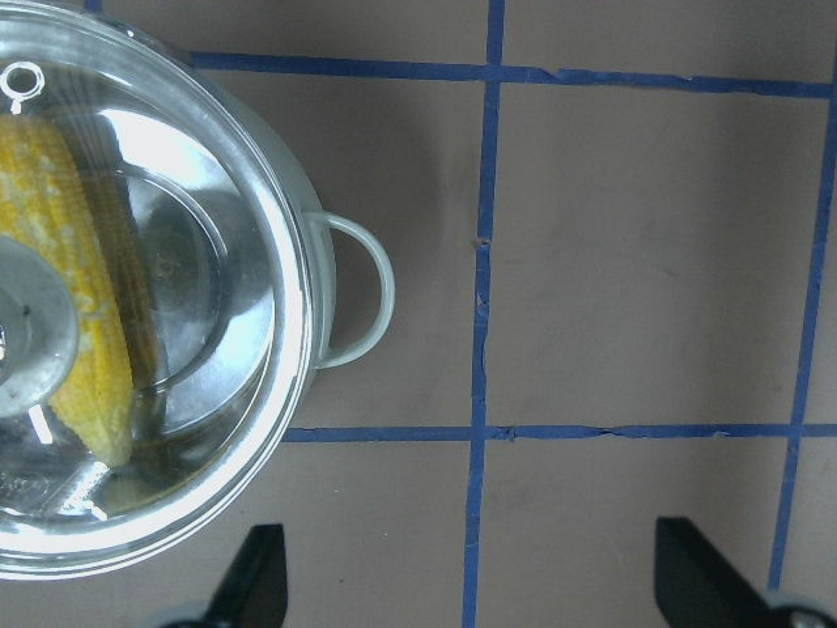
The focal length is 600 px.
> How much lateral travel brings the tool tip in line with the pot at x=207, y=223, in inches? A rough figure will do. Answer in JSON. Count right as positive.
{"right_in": -5}
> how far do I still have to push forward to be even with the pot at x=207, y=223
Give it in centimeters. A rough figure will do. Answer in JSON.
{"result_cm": 19}
